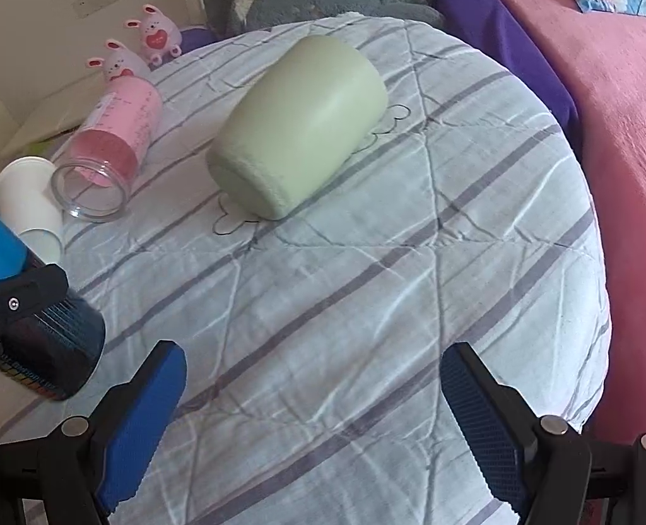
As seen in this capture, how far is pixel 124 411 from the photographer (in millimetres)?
74

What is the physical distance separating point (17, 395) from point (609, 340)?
409 mm

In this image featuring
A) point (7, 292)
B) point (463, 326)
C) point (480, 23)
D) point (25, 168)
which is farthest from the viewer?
point (480, 23)

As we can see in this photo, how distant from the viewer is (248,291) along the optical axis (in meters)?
0.209

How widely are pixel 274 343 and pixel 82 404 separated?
13.1 centimetres

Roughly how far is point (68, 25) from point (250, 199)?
5.288 ft

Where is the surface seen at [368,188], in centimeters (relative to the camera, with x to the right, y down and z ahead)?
(2.7, -4.4, 22.8)

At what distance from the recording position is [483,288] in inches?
6.89

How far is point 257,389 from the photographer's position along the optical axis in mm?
175

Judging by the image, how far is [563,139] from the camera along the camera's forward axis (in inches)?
8.94

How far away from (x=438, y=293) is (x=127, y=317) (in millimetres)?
184

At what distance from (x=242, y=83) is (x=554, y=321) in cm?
33.6

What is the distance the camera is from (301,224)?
225mm

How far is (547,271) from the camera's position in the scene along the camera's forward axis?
172 mm

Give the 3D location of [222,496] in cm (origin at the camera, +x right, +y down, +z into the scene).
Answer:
(-4.4, 10.5, 14.8)

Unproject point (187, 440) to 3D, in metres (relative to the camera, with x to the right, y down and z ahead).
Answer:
(-0.065, 0.087, 0.168)

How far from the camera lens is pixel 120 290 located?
0.777ft

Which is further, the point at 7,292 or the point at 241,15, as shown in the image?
the point at 241,15

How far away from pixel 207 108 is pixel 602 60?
631mm

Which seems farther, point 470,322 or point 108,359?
point 108,359

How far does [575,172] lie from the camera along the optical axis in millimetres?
206

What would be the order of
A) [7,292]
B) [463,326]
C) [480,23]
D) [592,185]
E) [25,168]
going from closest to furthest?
[7,292] → [463,326] → [25,168] → [592,185] → [480,23]

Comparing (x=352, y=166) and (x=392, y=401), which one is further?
(x=352, y=166)
